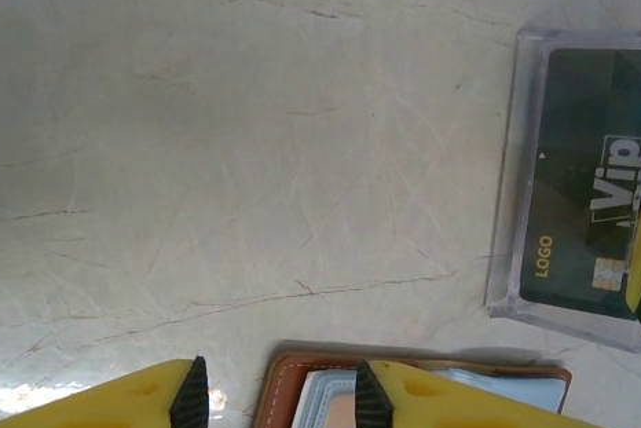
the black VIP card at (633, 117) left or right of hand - Right.
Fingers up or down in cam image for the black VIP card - Up.
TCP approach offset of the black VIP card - 9.7 cm.
